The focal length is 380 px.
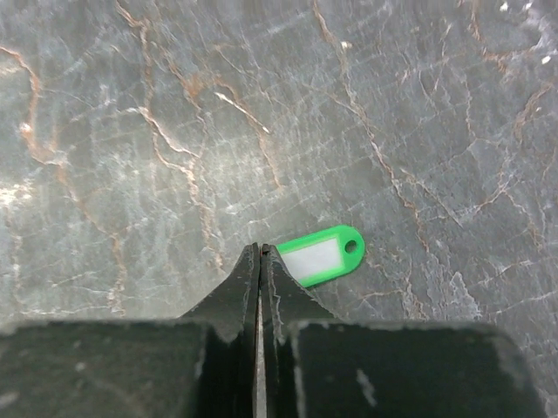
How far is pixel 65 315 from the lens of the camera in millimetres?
177

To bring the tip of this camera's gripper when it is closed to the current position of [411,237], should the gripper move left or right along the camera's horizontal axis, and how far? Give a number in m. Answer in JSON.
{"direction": "right", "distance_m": 0.066}

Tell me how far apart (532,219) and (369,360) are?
0.167m

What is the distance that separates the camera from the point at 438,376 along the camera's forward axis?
0.103 feet

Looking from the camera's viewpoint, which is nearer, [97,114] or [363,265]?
[363,265]

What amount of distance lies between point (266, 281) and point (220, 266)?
0.072 metres

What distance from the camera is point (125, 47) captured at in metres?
0.193

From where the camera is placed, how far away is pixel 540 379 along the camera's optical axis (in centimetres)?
15.7

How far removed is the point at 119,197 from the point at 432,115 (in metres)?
0.153

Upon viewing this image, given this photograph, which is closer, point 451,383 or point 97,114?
point 451,383

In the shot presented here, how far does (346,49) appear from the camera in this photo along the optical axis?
0.182 metres

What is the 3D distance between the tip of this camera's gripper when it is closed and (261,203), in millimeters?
33

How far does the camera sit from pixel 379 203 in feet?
0.562

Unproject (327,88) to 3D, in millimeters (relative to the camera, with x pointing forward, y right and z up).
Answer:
(180, 23, 57)

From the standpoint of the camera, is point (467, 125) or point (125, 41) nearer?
point (467, 125)

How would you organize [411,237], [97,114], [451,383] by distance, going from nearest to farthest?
[451,383]
[411,237]
[97,114]

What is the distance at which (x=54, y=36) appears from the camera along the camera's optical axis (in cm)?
19.8

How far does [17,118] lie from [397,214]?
0.654 ft

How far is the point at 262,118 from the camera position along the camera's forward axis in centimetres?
18.1

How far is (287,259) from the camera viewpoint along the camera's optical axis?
16.3 centimetres

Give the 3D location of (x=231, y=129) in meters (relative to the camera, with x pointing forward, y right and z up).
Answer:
(0.182, -0.023, 0.039)

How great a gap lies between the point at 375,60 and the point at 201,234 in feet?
0.382

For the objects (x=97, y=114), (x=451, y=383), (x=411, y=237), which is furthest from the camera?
(x=97, y=114)

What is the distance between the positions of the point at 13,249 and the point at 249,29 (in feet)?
0.534

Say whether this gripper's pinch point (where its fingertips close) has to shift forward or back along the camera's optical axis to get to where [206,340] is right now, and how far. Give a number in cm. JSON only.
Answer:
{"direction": "back", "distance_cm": 11.3}

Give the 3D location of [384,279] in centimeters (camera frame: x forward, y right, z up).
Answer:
(16.7, 4.6, -3.1)

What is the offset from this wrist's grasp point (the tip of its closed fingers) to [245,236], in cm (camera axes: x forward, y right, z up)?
(2.5, -0.8, 0.5)
